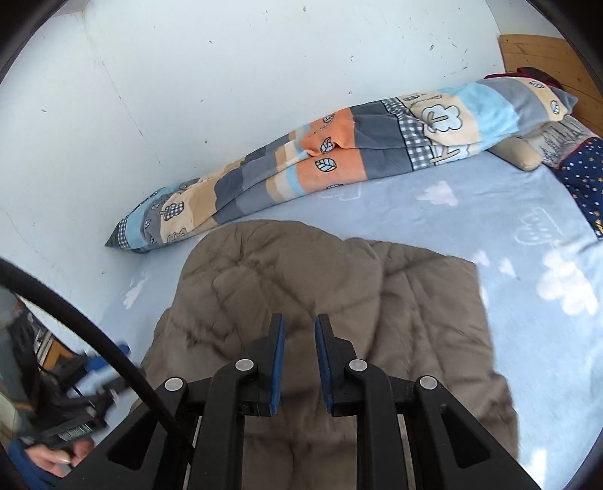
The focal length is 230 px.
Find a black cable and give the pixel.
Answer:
(87, 332)

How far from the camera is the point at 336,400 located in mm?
69

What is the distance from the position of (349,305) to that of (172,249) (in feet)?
2.617

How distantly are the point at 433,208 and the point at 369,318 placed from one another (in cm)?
31.1

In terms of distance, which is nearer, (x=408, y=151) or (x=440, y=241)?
(x=440, y=241)

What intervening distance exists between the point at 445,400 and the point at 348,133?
576 mm

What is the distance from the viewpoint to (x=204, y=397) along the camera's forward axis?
0.065 m

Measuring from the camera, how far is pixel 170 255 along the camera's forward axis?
0.755 metres

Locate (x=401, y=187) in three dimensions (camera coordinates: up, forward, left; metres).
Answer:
(0.163, 0.473, -0.235)

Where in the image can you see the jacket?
(302,279)

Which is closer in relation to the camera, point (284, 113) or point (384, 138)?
point (384, 138)

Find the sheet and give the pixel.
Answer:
(509, 226)

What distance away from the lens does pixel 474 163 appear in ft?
1.348

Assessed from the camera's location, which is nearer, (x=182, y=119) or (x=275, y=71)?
(x=275, y=71)

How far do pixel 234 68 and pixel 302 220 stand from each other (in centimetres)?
80.6

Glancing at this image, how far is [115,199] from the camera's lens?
0.827m

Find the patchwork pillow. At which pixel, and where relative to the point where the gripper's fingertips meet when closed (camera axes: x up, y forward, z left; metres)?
[339, 158], offset (0.282, 0.398, -0.099)

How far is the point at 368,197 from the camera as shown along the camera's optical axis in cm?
49.5

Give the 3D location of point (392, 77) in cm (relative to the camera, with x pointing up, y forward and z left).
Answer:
(72.7, 65.8, -37.8)

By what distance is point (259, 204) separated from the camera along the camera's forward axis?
0.644 meters

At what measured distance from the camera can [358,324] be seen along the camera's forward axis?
188 mm
